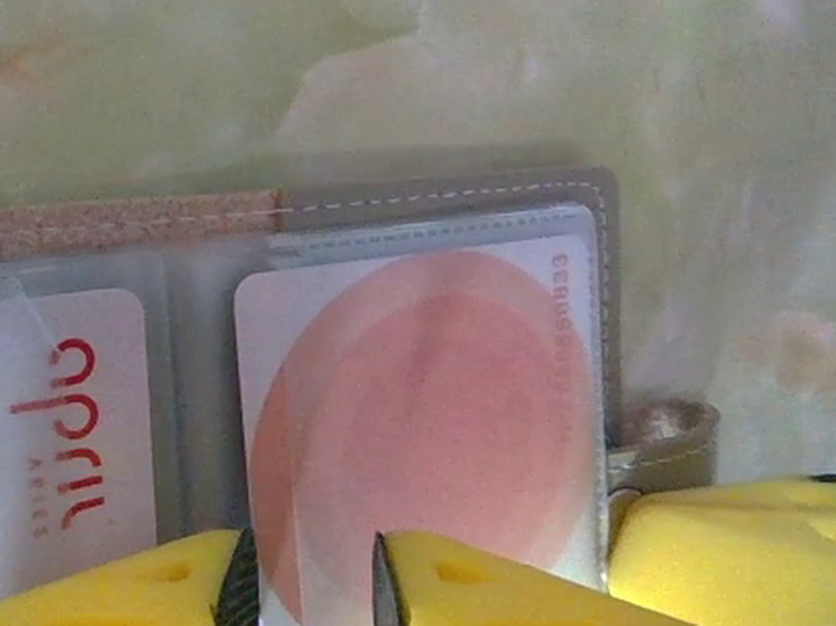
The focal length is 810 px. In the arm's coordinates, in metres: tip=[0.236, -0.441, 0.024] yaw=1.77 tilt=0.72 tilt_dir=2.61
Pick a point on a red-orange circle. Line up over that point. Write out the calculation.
Red-orange circle: pixel (418, 393)
Going straight down, the gripper lands at: (311, 519)
Error right in the image: about 0.014 m
Error up in the image: about 0.014 m
Image right, in the arm's axes = (cos(yaw), sin(yaw)) = (cos(1.77), sin(1.77)) = (-0.198, 0.980)
Image up, in the arm's axes = (-sin(yaw), cos(yaw)) = (-0.980, -0.198)
Move = error right * image right + error up * image up = 0.014 * (-0.198, 0.980) + 0.014 * (-0.980, -0.198) = (-0.016, 0.011) m
New position = tip + move = (0.236, -0.441) + (-0.016, 0.011) = (0.220, -0.430) m
Distance to move = sqrt((-0.016)^2 + 0.011^2) = 0.019 m
Lined up before the move (within 0.02 m)? 0.019 < 0.02, so yes
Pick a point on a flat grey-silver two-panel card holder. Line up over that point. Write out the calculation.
Flat grey-silver two-panel card holder: pixel (469, 202)
Going straight down, the gripper lands at: (311, 519)
Error right in the image: about 0.030 m
Error up in the image: about 0.040 m
Image right, in the arm's axes = (cos(yaw), sin(yaw)) = (cos(1.77), sin(1.77)) = (-0.198, 0.980)
Image up, in the arm's axes = (-sin(yaw), cos(yaw)) = (-0.980, -0.198)
Move = error right * image right + error up * image up = 0.030 * (-0.198, 0.980) + 0.040 * (-0.980, -0.198) = (-0.045, 0.021) m
New position = tip + move = (0.236, -0.441) + (-0.045, 0.021) = (0.191, -0.420) m
Distance to move = sqrt((-0.045)^2 + 0.021^2) = 0.050 m
Lined up before the move (within 0.02 m)? 0.050 >= 0.02, so no
